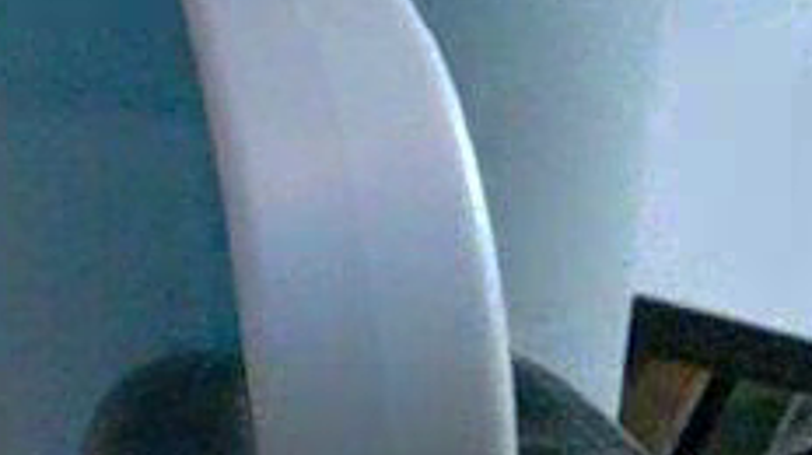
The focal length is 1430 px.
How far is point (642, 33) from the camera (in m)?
0.114
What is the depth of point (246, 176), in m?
0.072
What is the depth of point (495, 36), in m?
0.096
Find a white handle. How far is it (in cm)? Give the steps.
Position in the image: (376, 341)
Edges: (245, 364), (504, 324)
Span in pixels = sqrt((504 - 245)^2 + (364 - 324)^2) = 262 px
Physical span: about 1.3 cm
Depth = focal length * physical span / span in pixels = 1430 * 1.3 / 262 = 7.1 cm
